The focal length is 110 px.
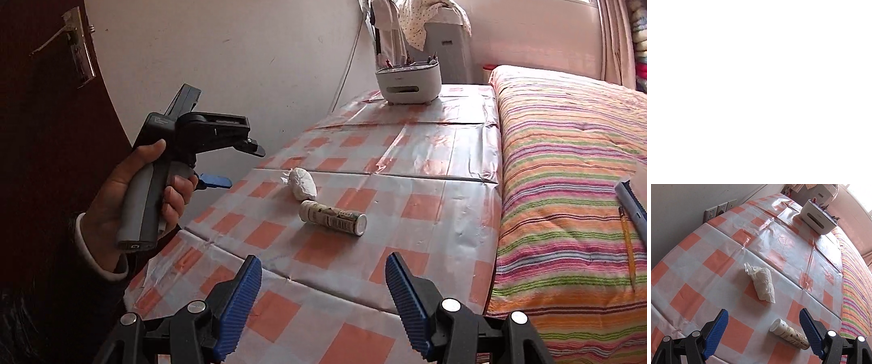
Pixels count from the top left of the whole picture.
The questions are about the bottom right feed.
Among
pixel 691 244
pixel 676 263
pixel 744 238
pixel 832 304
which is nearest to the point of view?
pixel 676 263

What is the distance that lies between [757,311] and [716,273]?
11.7 centimetres

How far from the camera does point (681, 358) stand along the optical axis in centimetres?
12.0

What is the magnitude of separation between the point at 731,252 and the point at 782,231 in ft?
0.755

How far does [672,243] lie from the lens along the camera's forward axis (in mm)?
391

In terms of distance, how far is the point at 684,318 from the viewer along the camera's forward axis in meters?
0.161

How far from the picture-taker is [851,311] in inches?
14.95

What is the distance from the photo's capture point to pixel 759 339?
7.80 inches

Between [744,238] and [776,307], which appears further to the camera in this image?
[744,238]

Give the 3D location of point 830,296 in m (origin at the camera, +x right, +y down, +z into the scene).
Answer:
(0.249, 0.076, 0.349)

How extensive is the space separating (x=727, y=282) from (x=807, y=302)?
0.702 ft

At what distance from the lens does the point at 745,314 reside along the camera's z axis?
213mm

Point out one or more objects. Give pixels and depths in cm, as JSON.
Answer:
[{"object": "small white bottle", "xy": [789, 334], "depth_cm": 19.6}, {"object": "checked tablecloth", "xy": [693, 275], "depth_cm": 20.6}, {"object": "crumpled white tissue wad", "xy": [762, 283], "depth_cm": 22.7}]

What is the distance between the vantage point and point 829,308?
0.319 meters

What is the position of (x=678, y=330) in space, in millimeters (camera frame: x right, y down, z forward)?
(-151, 98, 145)

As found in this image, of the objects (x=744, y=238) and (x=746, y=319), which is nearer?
(x=746, y=319)

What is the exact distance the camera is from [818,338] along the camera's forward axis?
0.067 metres

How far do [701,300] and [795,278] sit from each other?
247mm
